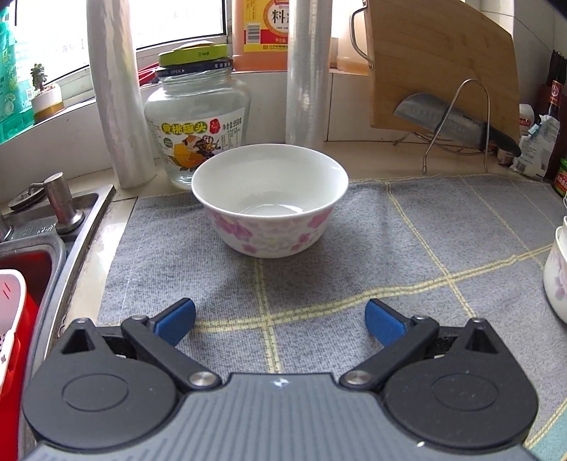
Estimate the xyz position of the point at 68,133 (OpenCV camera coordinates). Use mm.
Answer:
(-311, -153, 271)

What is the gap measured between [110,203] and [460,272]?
359 millimetres

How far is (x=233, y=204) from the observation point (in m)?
0.217

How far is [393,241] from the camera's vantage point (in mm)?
210

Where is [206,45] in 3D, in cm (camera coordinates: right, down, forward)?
(-7.0, -18.2, 19.4)

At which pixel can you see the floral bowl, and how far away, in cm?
(270, 199), 23.3 cm

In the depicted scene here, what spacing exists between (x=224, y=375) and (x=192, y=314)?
0.125ft

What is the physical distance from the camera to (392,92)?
0.264 m

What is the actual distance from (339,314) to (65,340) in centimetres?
14.7

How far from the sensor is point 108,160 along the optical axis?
0.318 m

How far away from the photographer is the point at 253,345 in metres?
0.143

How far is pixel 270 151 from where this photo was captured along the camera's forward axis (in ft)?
0.730

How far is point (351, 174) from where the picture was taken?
0.300 metres

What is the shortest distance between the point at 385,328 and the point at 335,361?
39 mm

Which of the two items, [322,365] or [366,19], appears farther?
[366,19]

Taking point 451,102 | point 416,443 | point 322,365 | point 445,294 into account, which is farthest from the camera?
point 451,102

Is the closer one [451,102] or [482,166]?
[451,102]

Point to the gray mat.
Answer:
[408, 248]

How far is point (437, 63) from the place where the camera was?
9.95 inches
